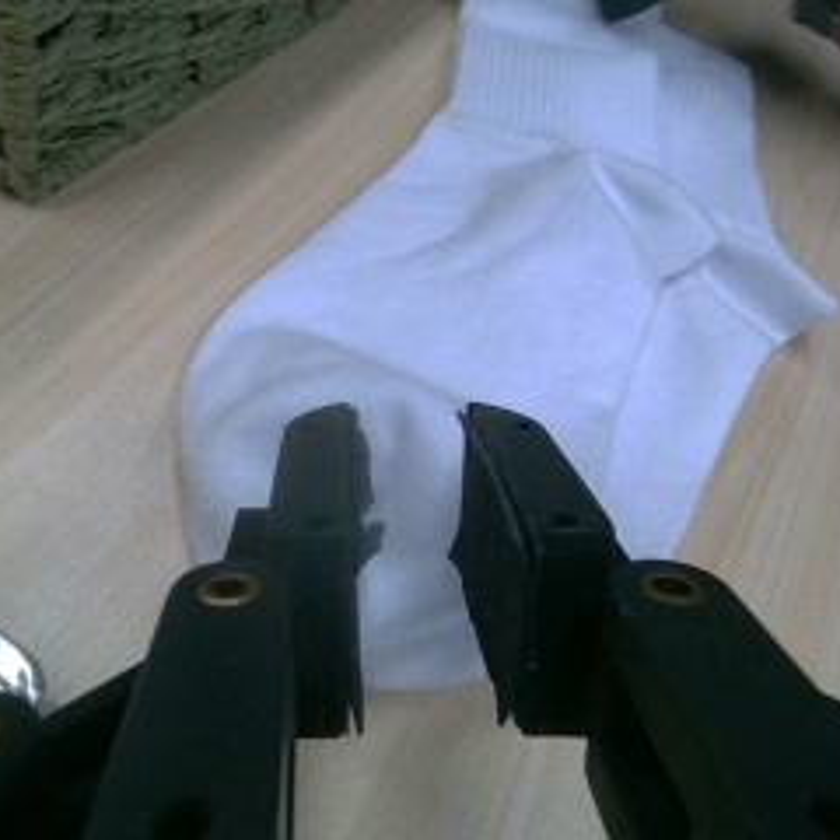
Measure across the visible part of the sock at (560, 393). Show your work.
Physical size ≈ 10.5 cm
Opposite edges: (339, 218), (695, 500)
Apparent size = √((695 − 339)² + (500 − 218)²) = 454 px
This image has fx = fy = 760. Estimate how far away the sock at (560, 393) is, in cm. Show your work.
Depth = focal length × physical size / apparent size = 760 × 10.5 / 454 = 17.6 cm
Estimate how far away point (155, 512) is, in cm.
13.3
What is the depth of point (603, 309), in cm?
18.4
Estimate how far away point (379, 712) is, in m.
0.12
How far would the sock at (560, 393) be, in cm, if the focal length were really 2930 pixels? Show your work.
Depth = focal length × physical size / apparent size = 2930 × 10.5 / 454 = 67.8 cm
